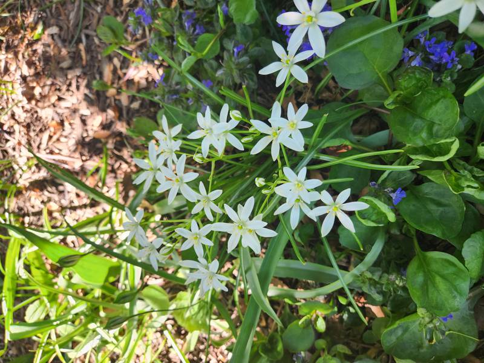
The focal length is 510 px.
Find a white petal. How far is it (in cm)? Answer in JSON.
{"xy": [317, 41], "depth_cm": 29.1}
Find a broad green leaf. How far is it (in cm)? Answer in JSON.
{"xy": [363, 52], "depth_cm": 35.1}
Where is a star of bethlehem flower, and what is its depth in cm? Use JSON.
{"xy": [244, 227], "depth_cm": 31.7}
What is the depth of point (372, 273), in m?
0.381
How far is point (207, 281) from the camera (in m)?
0.344
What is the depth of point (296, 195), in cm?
30.3
